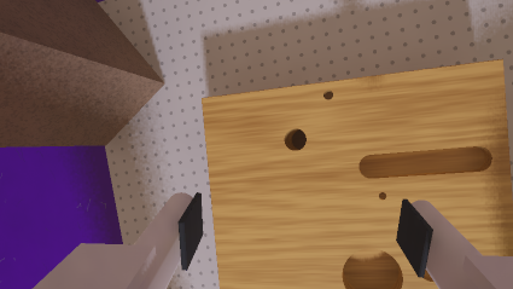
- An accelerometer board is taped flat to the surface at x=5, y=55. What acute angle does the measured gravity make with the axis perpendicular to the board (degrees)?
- about 90°
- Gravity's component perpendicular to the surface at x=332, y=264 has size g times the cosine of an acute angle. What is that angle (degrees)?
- about 0°
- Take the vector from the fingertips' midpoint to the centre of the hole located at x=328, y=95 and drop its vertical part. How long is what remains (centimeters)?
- about 6 centimeters
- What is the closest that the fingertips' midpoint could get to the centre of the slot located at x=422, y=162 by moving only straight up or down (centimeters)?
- about 7 centimeters
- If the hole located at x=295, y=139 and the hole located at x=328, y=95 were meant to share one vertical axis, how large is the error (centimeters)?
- about 3 centimeters
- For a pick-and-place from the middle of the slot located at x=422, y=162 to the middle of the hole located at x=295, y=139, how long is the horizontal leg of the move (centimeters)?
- about 8 centimeters
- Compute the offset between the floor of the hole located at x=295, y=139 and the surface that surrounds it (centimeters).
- about 3 centimeters
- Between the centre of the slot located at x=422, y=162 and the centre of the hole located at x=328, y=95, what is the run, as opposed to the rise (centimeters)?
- about 7 centimeters
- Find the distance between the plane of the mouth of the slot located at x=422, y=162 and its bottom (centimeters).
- about 1 centimeter
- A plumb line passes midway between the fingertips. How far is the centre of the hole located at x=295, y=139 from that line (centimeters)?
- about 4 centimeters
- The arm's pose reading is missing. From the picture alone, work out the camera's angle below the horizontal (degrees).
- about 74°
